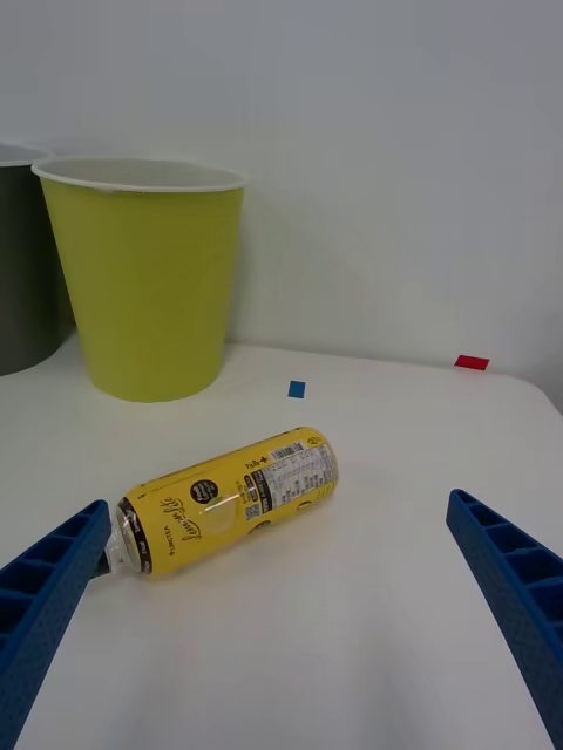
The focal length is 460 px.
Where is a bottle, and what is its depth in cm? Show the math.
Pixel: (178, 519)
Edges: (201, 463), (232, 543)
Apparent size = √((232 - 201)² + (543 - 463)²) = 86 px
True size ≈ 6.2 cm
Distance from the camera = focal length × true size / apparent size = 460 × 6.2 / 86 = 33.2 cm
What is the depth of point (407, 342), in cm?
63.6
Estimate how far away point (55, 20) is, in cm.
47.9
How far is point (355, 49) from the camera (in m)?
0.47
